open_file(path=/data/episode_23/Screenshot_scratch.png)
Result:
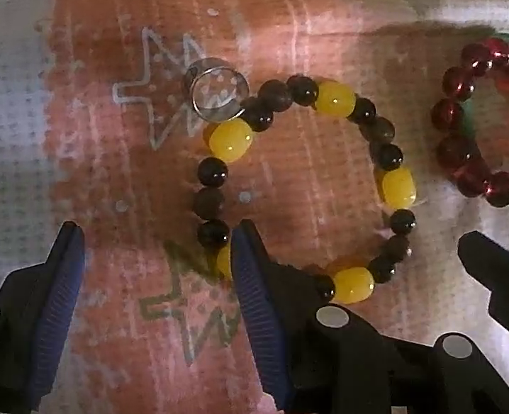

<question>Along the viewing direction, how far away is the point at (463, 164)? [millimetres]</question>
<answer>That's 152 mm.</answer>
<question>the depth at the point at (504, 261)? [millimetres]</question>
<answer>119 mm from the camera.</answer>
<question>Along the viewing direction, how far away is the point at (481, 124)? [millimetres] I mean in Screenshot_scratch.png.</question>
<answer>About 163 mm.</answer>
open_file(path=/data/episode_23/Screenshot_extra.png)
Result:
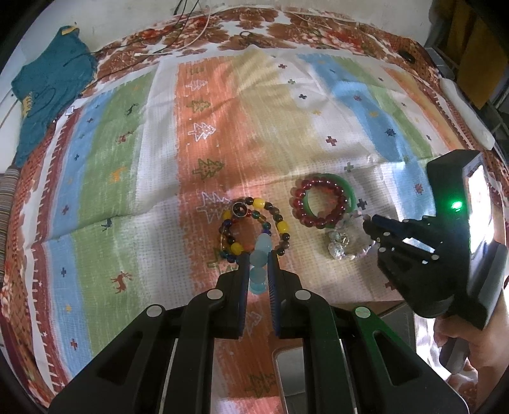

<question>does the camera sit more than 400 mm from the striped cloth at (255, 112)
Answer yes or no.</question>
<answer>No.</answer>
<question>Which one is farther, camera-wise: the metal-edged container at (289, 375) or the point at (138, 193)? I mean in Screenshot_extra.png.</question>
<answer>The point at (138, 193) is the farther one.</answer>
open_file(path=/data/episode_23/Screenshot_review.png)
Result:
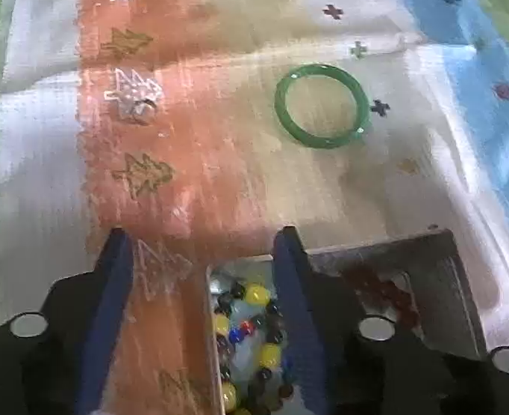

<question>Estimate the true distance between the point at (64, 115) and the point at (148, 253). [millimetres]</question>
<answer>Roughly 121 mm.</answer>
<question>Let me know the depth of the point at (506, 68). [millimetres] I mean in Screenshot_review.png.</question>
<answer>Somewhere near 388 mm.</answer>
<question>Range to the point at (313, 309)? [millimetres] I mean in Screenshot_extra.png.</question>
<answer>Its depth is about 67 mm.</answer>
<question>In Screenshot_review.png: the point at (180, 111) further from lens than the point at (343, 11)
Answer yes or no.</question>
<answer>No.</answer>
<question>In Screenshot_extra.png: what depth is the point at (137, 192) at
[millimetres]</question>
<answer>It's roughly 226 mm from the lens.</answer>
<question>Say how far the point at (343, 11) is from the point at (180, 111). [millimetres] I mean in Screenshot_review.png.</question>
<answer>That's roughly 187 mm.</answer>
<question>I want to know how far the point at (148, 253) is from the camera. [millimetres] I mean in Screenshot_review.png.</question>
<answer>That's 277 mm.</answer>
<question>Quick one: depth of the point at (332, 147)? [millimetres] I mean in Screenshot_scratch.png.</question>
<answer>It's roughly 146 mm from the lens.</answer>
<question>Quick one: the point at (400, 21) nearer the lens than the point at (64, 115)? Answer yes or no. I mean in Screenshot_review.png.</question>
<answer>No.</answer>
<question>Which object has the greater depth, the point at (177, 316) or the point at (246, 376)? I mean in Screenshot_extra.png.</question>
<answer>The point at (246, 376) is the farther one.</answer>
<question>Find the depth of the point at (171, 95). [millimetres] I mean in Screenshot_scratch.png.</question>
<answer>The camera is 128 mm from the point at (171, 95).</answer>
